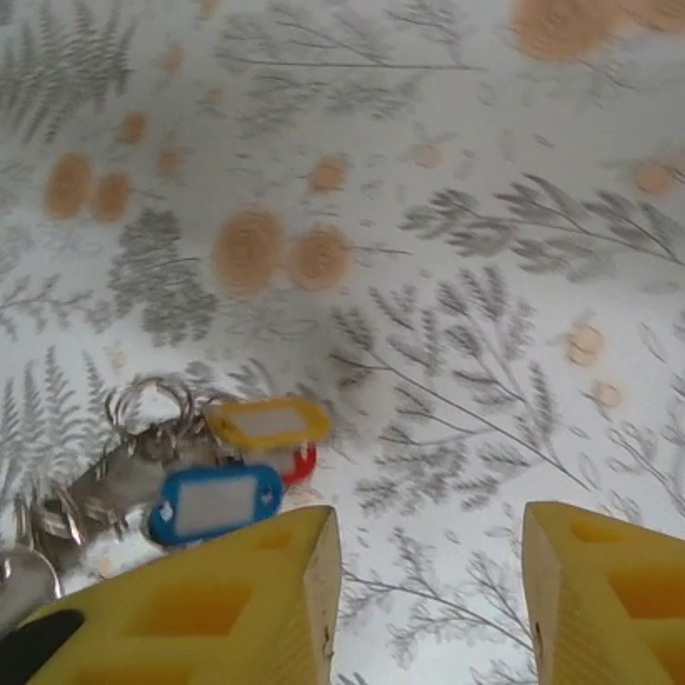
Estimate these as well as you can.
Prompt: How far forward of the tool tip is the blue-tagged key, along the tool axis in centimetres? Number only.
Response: 7.5

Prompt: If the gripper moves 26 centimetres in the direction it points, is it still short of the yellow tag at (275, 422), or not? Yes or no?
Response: No

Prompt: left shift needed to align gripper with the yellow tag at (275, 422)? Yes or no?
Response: Yes

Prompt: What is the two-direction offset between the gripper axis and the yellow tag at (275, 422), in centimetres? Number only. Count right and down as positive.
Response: -5.0, 6.5

